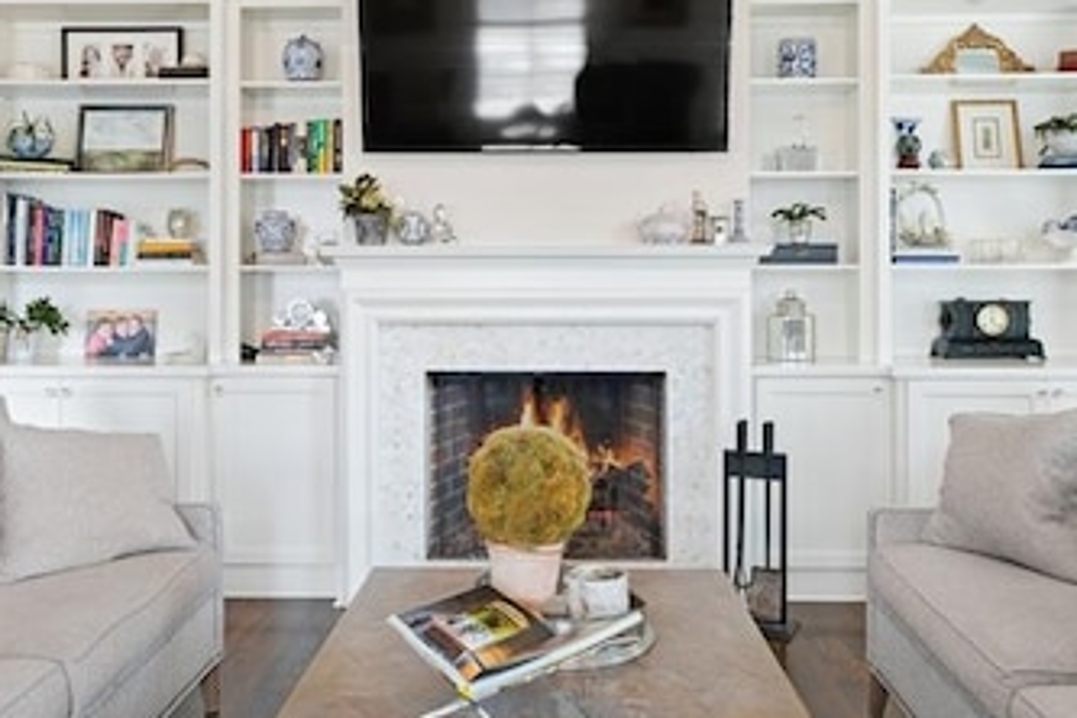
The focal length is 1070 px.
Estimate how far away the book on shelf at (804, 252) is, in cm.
423.4
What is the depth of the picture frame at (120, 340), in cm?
440.6
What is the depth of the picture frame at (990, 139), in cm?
443.4
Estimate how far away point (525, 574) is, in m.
2.211
